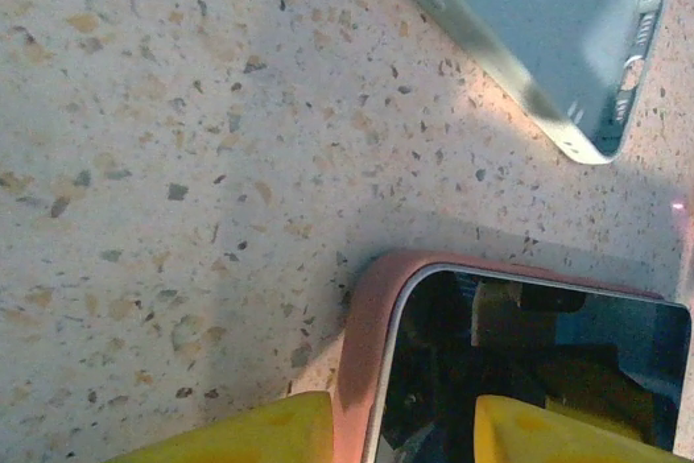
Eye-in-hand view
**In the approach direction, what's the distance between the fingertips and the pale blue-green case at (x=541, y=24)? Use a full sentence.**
Depth-wise, along the approach, the pale blue-green case at (x=541, y=24) lies in front of the fingers by 8.0 centimeters.

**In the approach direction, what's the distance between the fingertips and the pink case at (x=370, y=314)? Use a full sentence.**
Depth-wise, along the approach, the pink case at (x=370, y=314) lies in front of the fingers by 1.2 centimeters.

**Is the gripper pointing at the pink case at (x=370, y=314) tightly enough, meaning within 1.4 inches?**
yes

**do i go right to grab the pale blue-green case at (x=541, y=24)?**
yes

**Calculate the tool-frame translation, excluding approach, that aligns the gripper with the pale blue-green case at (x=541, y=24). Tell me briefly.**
You'd move 3.6 centimeters to the right and 6.1 centimeters up.

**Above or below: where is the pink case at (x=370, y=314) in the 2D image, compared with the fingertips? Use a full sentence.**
The pink case at (x=370, y=314) appears above the fingertips in the 2D image.

